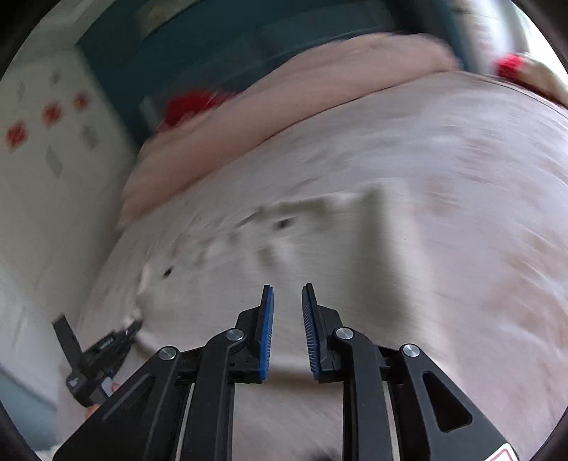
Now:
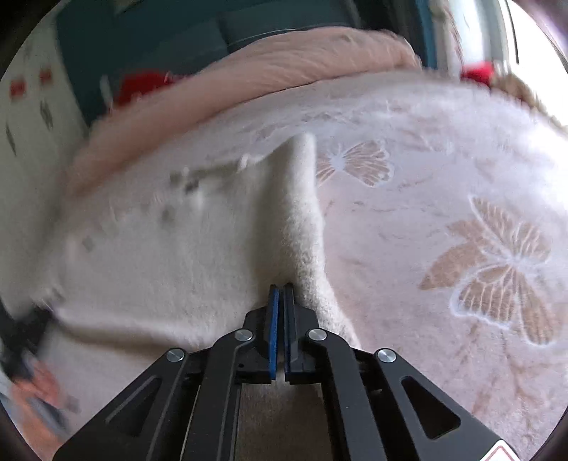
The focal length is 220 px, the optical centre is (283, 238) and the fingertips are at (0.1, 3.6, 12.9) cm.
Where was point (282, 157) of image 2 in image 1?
[377, 201]
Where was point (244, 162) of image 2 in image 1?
[337, 204]
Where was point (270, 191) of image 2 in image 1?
[370, 234]
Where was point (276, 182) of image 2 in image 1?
[375, 225]
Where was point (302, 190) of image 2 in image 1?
[404, 234]
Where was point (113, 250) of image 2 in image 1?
[198, 278]
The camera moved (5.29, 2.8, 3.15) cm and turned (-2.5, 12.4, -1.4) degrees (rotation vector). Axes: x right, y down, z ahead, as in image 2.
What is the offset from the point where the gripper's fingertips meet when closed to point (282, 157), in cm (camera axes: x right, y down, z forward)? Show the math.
Match in image 1: (377, 201)
Lens distortion: too large to triangulate
Estimated depth ≈ 19.7 cm
Right of the camera ≈ 0.0 cm
Down from the camera ≈ -7.7 cm
Offset = (right, down, depth) - fingertips = (0.0, -7.7, 19.7) - (0.1, 3.6, 12.9) = (-0.1, -11.3, 6.8) cm
Between the fingers? no
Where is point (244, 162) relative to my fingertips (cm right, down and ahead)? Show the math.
Match in image 1: (337, 204)
Lens distortion: too large to triangulate
Estimated depth ≈ 23.2 cm
Right of the camera ≈ -4.3 cm
Down from the camera ≈ -8.5 cm
Offset = (right, down, depth) - fingertips = (-4.3, -8.5, 23.2) - (0.1, 3.6, 12.9) = (-4.4, -12.1, 10.3) cm
Between the fingers? no
